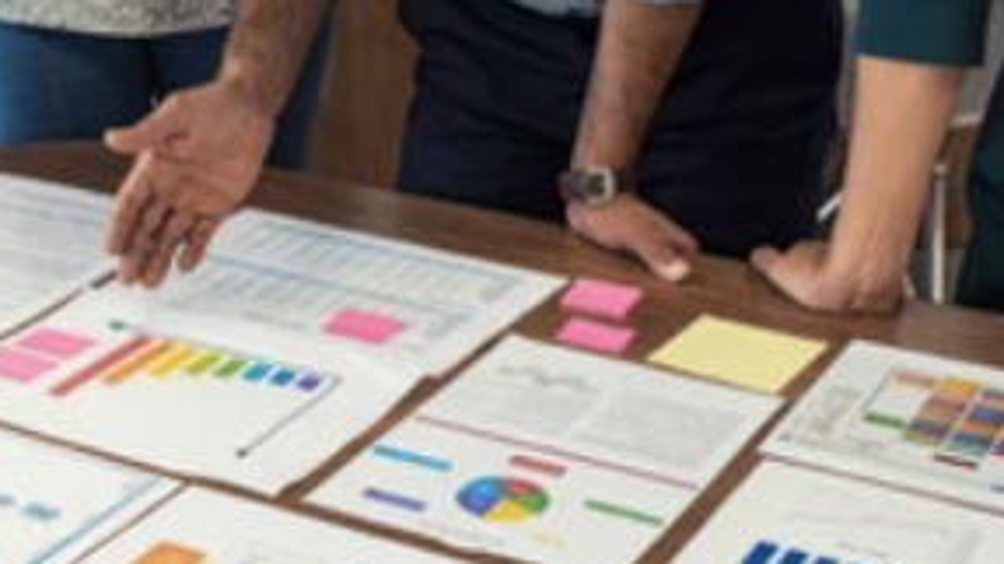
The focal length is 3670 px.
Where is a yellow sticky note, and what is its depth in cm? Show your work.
Location: (739, 355)
Endpoints: (662, 348), (816, 359)
Size in the image = √((816 − 662)² + (359 − 348)²) = 154 px
Real size ≈ 10.8 cm
Depth = focal length × real size ÷ size in the image = 3670 × 10.8 ÷ 154 = 257.4 cm
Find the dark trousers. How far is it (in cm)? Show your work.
Location: (694, 138)
Endpoints: (418, 92), (834, 117)
Size in the image = √((834 − 418)² + (117 − 92)²) = 417 px
Real size ≈ 33.8 cm
Depth = focal length × real size ÷ size in the image = 3670 × 33.8 ÷ 417 = 297.5 cm
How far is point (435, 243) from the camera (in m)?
2.785
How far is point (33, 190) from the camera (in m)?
2.886
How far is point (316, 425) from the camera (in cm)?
246.3
